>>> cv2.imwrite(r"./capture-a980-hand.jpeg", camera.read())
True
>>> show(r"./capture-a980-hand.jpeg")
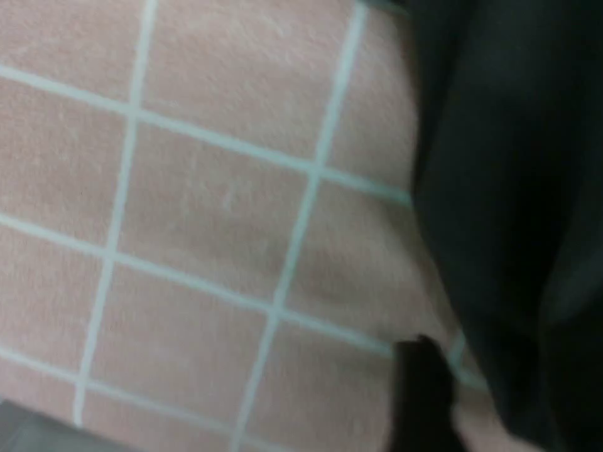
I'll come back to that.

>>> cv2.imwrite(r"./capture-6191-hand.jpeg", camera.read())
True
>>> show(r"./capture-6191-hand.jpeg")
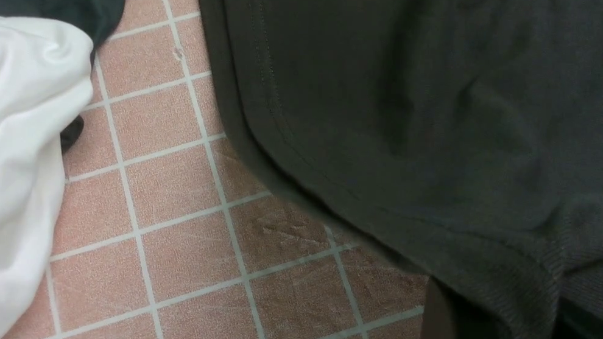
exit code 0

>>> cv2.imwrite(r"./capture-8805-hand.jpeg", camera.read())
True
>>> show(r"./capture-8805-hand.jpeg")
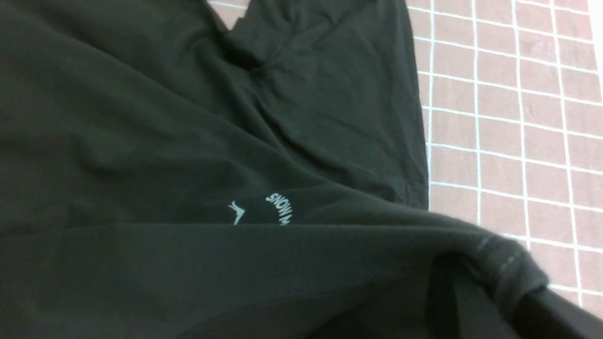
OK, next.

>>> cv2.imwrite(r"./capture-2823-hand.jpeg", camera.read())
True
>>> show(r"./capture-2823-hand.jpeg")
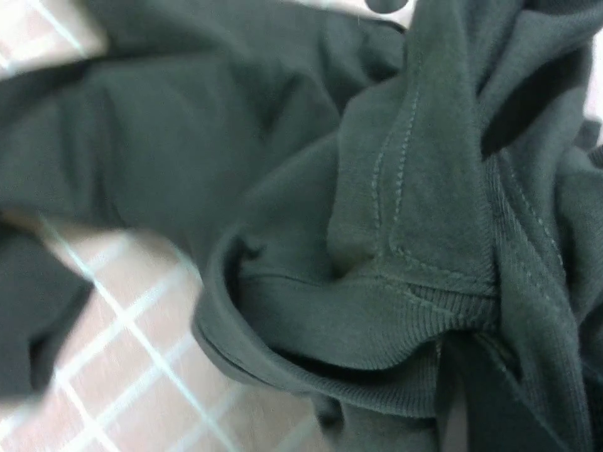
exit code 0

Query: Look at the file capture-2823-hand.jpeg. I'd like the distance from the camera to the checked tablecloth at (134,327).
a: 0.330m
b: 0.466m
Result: a
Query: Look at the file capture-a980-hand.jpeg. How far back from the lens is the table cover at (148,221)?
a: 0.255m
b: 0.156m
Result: b
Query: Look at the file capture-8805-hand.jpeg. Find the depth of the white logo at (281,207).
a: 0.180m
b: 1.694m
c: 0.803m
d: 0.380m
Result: d
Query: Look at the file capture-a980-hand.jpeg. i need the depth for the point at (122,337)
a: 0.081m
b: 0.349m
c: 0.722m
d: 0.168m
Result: d
